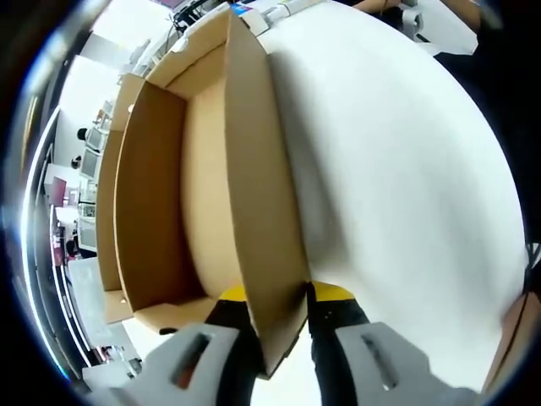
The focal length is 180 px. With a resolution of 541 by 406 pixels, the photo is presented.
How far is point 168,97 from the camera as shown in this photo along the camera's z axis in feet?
0.59

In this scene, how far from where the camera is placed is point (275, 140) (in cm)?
12.4

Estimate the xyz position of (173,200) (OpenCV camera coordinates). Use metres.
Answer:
(-0.137, -0.006, 0.194)

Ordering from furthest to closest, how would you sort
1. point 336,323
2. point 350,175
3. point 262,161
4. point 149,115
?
point 149,115
point 350,175
point 262,161
point 336,323

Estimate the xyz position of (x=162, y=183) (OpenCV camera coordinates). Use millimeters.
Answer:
(-148, -26, 183)

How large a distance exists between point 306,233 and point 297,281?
0.138 feet

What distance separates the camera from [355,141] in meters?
0.13

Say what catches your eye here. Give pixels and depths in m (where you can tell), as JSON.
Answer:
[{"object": "cardboard box", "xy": [222, 194]}, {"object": "shoe box", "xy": [211, 168], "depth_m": 0.177}]

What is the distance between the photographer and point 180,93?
0.20 metres

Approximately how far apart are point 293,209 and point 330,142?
62 mm

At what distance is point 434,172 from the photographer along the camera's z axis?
0.10 m

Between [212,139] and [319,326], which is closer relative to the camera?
[319,326]

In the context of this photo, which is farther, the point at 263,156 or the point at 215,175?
the point at 215,175

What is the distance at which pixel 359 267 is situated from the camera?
12.0 centimetres

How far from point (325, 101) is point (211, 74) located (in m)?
0.17

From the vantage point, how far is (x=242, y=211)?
0.07 metres

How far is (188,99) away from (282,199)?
0.763 ft

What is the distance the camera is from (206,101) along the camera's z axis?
189 millimetres
